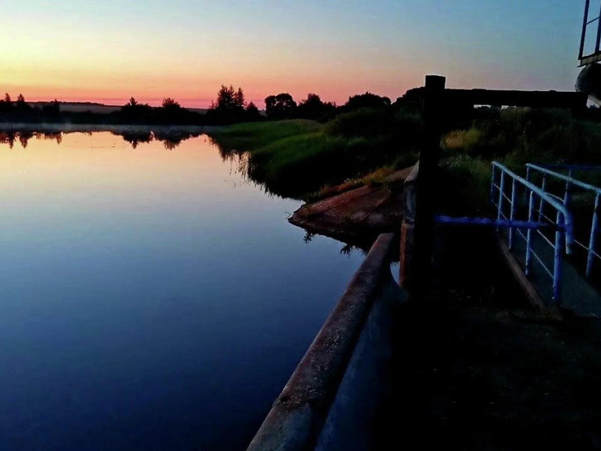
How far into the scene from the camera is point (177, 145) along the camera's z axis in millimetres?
51218

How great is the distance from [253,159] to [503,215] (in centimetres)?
2561

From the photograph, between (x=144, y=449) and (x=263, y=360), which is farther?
(x=263, y=360)

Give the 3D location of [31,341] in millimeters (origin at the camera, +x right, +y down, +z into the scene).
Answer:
(-3704, 1594, 7520)

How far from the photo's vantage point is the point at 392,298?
18.4ft

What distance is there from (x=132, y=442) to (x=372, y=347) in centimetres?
263

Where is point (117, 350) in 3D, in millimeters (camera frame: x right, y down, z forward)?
(-2417, 1644, 7230)

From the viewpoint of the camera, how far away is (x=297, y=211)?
1788 cm

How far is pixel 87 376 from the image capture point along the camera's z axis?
655cm

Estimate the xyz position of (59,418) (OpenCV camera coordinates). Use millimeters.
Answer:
(-2494, 1989, 5646)

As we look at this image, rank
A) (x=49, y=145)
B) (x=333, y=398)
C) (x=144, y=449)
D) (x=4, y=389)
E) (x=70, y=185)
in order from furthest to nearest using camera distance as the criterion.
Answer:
(x=49, y=145) > (x=70, y=185) > (x=4, y=389) > (x=144, y=449) > (x=333, y=398)

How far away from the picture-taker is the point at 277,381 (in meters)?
6.59

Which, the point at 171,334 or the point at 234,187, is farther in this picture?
the point at 234,187

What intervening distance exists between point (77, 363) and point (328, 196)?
41.7ft

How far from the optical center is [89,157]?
3614cm

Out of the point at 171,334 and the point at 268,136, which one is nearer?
the point at 171,334

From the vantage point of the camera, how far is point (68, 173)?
27.1m

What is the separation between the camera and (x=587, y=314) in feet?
17.1

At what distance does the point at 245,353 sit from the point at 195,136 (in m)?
64.0

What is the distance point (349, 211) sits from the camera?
50.3 feet

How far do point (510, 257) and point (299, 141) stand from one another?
26968mm

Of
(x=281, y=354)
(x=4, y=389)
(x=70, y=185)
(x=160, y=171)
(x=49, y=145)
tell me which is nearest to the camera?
(x=4, y=389)

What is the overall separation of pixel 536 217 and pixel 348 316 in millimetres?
7404
